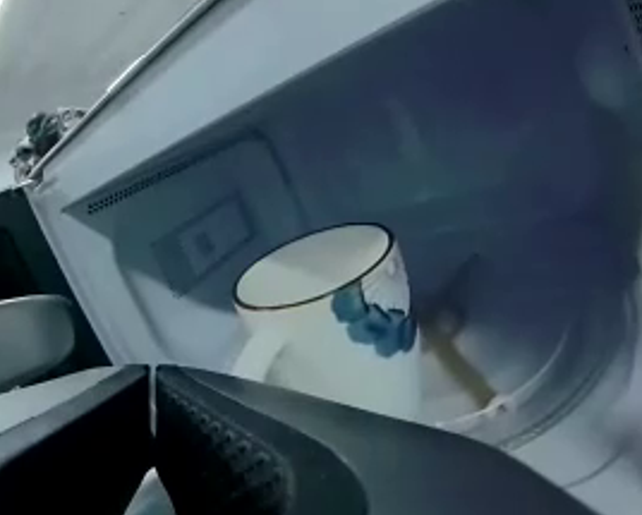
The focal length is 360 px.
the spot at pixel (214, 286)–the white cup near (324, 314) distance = 19.9 cm
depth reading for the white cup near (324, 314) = 15.3 cm
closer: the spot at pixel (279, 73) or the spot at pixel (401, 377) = The spot at pixel (279, 73)
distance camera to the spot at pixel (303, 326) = 15.0 cm
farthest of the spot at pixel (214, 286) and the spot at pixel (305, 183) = The spot at pixel (305, 183)
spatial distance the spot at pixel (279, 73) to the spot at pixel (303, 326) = 9.8 cm
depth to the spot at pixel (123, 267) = 22.5 cm
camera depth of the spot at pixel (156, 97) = 10.5 cm
